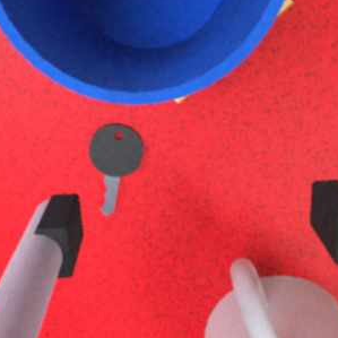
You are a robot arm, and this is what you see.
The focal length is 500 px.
the key located at column 115, row 157 observed depth: 23.6 centimeters.
camera-to-mug located at column 298, row 327 distance: 22.1 centimeters.
depth at the spot at column 279, row 28: 22.0 centimeters.
